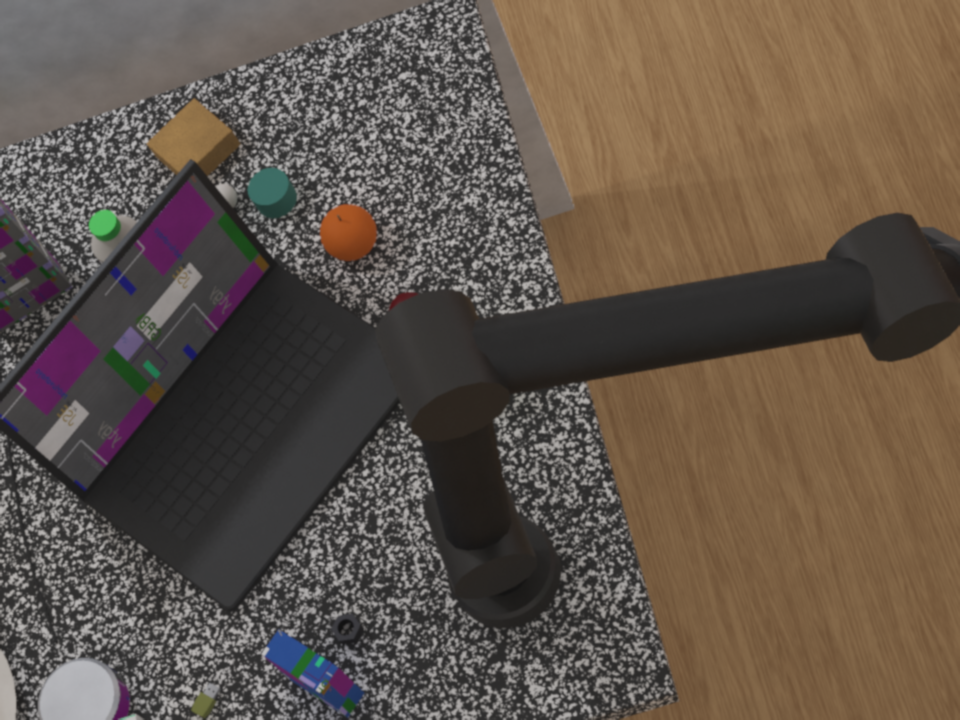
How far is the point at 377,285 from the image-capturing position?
2.17m

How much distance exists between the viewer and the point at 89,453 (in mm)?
2103

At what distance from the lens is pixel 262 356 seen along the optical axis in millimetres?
2149

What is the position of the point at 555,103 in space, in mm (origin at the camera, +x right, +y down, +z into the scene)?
(108, -368, 2964)

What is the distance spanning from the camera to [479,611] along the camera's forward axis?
195.1cm

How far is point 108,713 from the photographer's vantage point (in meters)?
2.00

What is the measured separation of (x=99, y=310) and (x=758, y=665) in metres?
0.98

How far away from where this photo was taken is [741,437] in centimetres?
268.3

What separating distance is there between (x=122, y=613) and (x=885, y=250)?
887 mm

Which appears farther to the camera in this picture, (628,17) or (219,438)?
(628,17)

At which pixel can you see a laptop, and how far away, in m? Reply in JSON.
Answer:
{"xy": [200, 392], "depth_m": 2.150}

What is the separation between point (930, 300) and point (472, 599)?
57.9cm

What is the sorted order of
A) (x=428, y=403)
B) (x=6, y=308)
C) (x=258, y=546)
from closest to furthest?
1. (x=428, y=403)
2. (x=258, y=546)
3. (x=6, y=308)

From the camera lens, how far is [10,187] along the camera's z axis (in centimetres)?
233.4

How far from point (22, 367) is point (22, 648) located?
0.995ft

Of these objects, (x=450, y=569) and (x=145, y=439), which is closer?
(x=450, y=569)

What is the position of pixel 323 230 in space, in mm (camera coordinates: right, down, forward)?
(-163, -135, 2155)

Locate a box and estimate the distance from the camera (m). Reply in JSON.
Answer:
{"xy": [313, 673], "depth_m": 1.908}

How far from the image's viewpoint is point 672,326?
1591 mm
